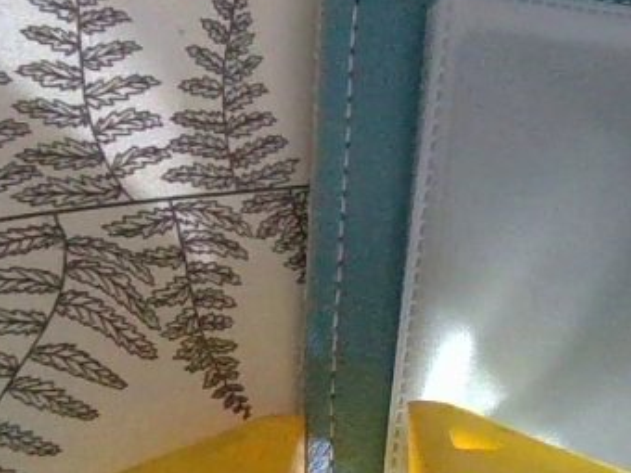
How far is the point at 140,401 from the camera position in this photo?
0.09m

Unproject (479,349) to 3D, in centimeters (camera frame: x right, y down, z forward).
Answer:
(2.2, 1.5, 9.8)

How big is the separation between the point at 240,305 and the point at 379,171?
0.97 inches

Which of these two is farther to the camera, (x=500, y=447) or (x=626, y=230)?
(x=626, y=230)

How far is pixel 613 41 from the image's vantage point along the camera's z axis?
0.327ft

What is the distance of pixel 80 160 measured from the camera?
8.6 centimetres

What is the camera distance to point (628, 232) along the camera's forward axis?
102 millimetres

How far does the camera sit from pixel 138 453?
0.09 metres

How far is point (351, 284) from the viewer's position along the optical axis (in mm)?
94

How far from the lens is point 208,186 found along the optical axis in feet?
0.30

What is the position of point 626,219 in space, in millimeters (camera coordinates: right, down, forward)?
(44, -2, 101)

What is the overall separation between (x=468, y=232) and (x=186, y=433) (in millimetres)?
44

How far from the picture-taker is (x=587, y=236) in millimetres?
100

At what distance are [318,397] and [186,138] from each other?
3.7 cm

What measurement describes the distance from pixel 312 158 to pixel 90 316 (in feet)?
0.11

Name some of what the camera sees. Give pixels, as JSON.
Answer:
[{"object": "clear plastic pocket", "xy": [578, 253]}]
